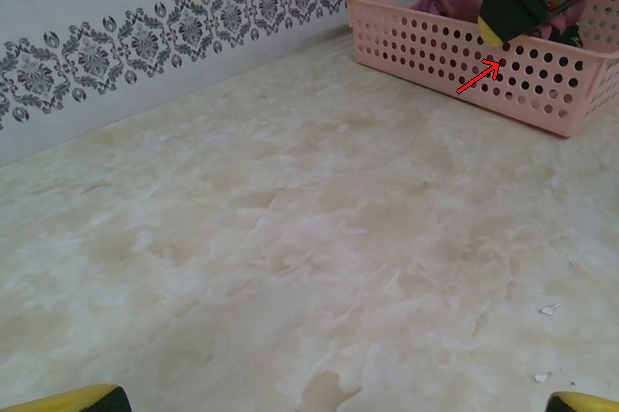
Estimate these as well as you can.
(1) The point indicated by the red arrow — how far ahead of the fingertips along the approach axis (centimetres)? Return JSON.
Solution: {"answer_cm": 40.0}
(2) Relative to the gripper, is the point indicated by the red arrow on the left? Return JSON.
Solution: {"answer": false}
